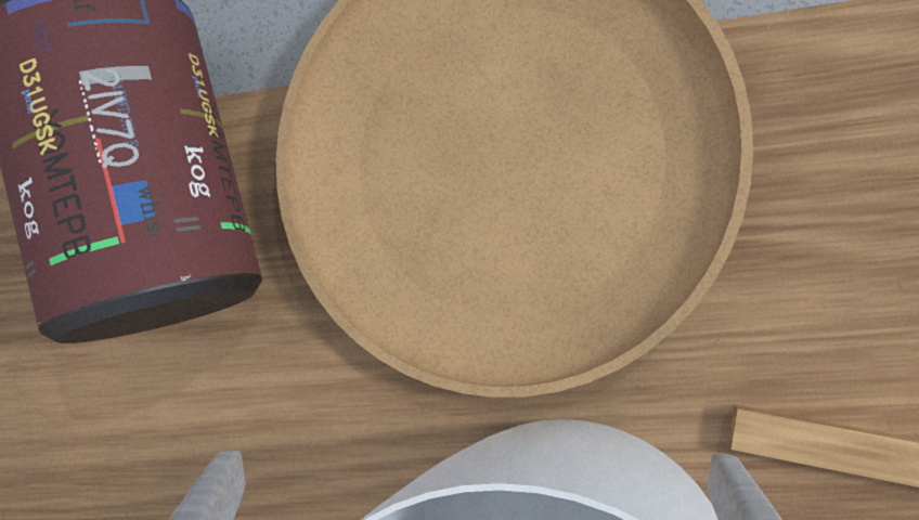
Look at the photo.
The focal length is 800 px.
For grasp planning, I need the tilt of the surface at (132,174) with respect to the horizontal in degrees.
39°

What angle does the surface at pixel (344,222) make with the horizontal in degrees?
19°

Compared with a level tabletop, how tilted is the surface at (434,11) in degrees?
16°

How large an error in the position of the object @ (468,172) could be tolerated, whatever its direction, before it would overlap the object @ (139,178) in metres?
0.012m

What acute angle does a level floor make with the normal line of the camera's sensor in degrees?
77°

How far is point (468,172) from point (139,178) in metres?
0.111m

